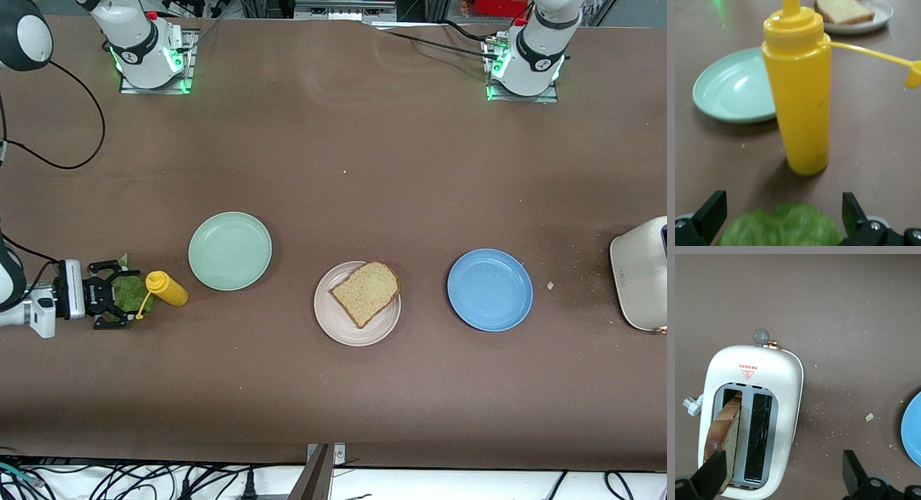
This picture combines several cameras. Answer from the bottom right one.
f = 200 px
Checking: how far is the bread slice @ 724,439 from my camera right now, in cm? About 21.7 cm.
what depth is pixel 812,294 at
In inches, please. Around 15.9 in.
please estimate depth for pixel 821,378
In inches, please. Looks like 16.6 in.
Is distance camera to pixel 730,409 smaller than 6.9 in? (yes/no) No.
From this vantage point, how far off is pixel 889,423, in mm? About 423 mm.
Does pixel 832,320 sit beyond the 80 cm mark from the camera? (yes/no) No.
